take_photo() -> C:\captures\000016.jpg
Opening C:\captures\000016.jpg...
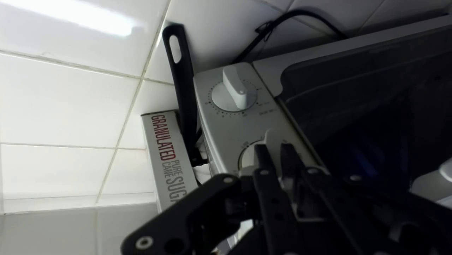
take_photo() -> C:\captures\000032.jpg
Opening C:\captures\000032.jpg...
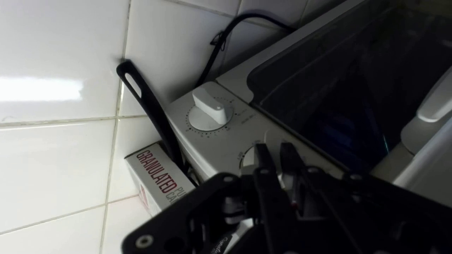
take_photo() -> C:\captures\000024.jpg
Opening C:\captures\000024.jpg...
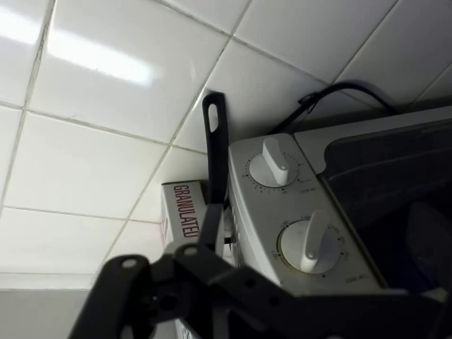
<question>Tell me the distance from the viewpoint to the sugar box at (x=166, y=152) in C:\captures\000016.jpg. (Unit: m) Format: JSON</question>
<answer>{"value_m": 0.272}</answer>
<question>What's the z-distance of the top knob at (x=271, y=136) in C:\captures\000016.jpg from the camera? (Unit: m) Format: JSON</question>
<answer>{"value_m": 0.184}</answer>
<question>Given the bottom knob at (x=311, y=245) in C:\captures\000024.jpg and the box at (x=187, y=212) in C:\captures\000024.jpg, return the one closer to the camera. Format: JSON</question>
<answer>{"value": "bottom knob"}</answer>
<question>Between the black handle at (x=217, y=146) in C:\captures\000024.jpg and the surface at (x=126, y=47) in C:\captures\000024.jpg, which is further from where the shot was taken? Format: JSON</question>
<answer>{"value": "black handle at (x=217, y=146) in C:\\captures\\000024.jpg"}</answer>
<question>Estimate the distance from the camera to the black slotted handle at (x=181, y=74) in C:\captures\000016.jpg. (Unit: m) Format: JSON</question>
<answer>{"value_m": 0.257}</answer>
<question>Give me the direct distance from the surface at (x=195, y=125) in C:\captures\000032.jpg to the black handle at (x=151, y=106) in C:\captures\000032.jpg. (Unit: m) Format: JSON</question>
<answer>{"value_m": 0.051}</answer>
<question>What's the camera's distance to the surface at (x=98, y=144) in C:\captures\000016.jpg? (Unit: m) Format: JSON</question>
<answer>{"value_m": 0.311}</answer>
